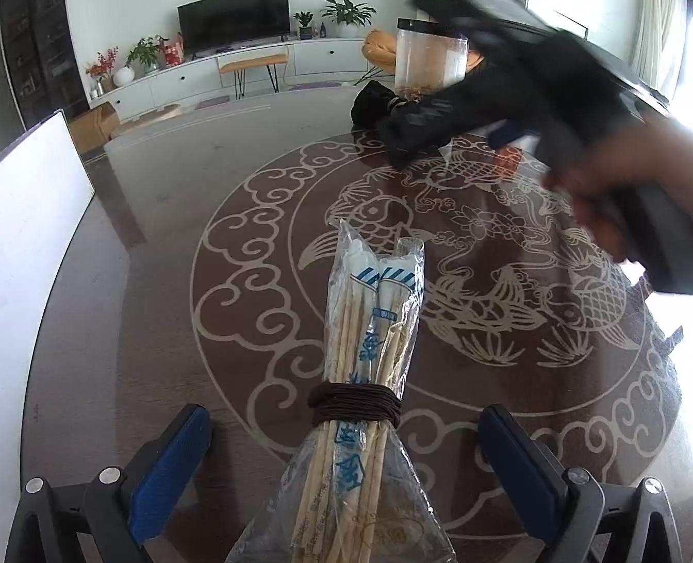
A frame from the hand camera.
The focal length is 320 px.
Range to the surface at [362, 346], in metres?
Approx. 0.096 metres
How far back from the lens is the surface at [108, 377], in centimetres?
Approx. 11.9 centimetres
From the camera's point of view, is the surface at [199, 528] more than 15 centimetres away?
Nope
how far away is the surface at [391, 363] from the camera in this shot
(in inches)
Approx. 3.7 inches
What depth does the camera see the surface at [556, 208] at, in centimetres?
Approx. 21.2 centimetres
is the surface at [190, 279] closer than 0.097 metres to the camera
Nope
